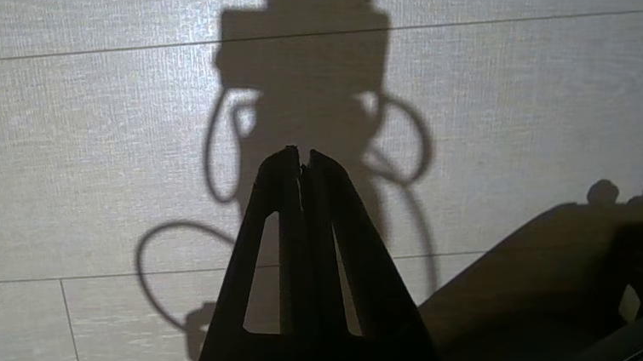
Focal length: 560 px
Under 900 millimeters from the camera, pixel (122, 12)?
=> yes
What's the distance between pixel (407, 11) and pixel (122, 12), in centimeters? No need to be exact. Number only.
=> 22
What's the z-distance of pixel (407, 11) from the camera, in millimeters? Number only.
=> 439
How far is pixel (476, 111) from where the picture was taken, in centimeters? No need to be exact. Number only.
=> 47
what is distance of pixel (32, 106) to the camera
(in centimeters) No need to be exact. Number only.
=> 43
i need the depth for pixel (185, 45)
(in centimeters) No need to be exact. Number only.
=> 43
